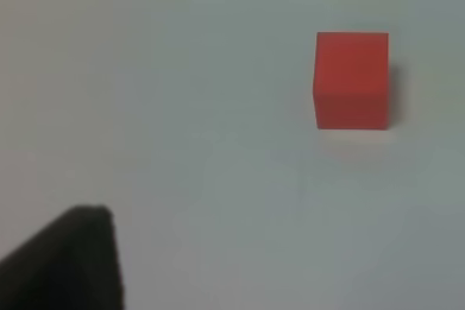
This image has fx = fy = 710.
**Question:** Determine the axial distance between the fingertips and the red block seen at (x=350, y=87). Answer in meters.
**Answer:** 0.252 m ahead.

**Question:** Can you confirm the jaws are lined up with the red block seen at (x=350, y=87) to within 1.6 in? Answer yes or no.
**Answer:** no

